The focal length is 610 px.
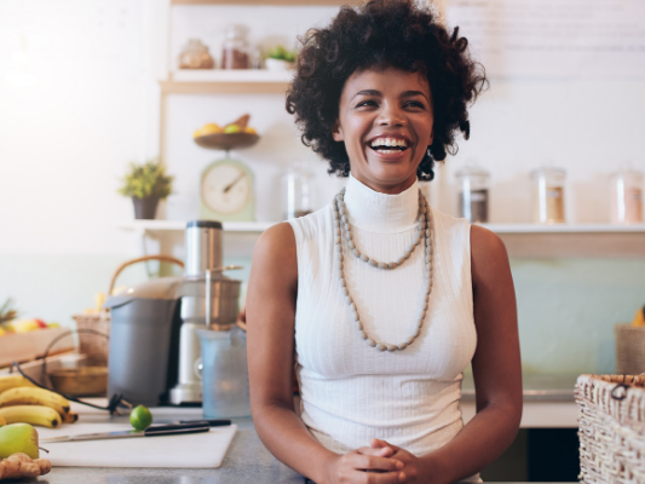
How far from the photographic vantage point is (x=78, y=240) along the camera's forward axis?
6.87ft

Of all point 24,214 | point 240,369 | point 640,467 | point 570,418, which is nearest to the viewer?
point 640,467

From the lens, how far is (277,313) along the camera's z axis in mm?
875

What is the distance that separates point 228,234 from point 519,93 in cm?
112

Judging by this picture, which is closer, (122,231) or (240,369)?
(240,369)

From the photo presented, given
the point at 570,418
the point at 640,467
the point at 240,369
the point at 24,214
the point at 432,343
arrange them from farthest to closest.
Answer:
the point at 24,214
the point at 570,418
the point at 240,369
the point at 432,343
the point at 640,467

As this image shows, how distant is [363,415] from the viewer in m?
0.84

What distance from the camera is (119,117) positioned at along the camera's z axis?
6.96ft

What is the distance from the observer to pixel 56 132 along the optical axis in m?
2.11

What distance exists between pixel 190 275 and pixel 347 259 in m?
0.57

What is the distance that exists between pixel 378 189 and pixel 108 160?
1.46 meters

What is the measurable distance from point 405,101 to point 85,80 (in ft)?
5.24

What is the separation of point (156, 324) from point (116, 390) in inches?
6.5

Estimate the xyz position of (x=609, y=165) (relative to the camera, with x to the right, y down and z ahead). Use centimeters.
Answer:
(98, -26, 218)

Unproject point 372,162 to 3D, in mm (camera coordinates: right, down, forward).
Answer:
(71, -115, 899)

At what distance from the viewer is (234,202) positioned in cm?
201

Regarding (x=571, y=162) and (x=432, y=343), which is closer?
(x=432, y=343)

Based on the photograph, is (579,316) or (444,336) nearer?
(444,336)

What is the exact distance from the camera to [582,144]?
2184 mm

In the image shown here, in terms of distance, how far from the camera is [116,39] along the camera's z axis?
2125 mm

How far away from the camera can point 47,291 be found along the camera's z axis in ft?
6.82

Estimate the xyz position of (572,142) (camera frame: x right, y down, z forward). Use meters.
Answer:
(0.86, -0.35, 2.18)

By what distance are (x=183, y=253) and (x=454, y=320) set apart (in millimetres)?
1401
